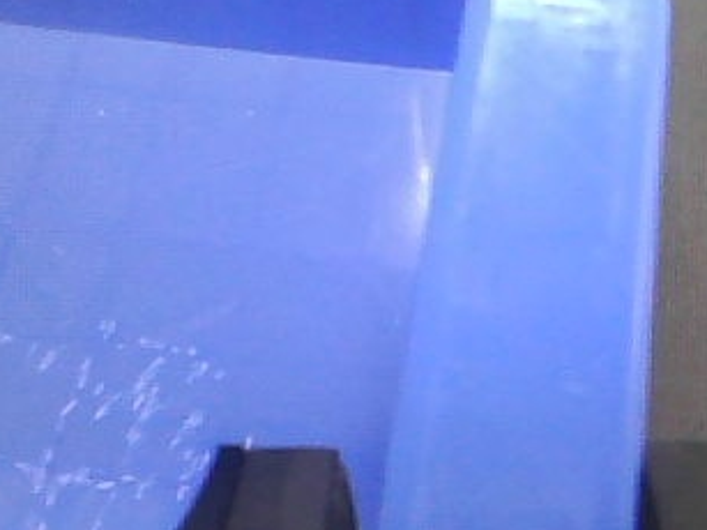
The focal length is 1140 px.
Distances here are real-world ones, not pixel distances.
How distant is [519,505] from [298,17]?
0.752ft

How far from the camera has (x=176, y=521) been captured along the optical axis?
0.913ft

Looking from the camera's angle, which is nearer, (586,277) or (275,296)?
(586,277)

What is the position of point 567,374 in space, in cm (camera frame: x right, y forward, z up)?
(2.1, 11.1, -1.1)

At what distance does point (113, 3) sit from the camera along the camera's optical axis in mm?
324

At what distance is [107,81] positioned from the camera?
1.088 feet

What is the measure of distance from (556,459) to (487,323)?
1.6 centimetres

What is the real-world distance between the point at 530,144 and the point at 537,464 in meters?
0.037

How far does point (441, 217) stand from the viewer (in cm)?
12.2

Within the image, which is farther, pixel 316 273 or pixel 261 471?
pixel 316 273

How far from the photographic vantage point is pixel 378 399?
287 millimetres

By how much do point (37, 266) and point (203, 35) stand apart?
0.078 meters

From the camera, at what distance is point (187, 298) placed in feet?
0.996

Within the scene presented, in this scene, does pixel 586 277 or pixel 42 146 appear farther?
pixel 42 146

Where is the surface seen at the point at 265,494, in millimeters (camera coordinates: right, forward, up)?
(-8, 105, -20)

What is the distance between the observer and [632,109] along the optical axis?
12.6cm

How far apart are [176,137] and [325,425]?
0.307 feet

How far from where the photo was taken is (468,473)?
0.107m

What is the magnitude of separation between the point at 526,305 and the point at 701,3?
1.905 ft

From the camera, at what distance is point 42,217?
12.55 inches

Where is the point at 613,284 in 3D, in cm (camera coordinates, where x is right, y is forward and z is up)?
(2.7, 11.6, -0.2)
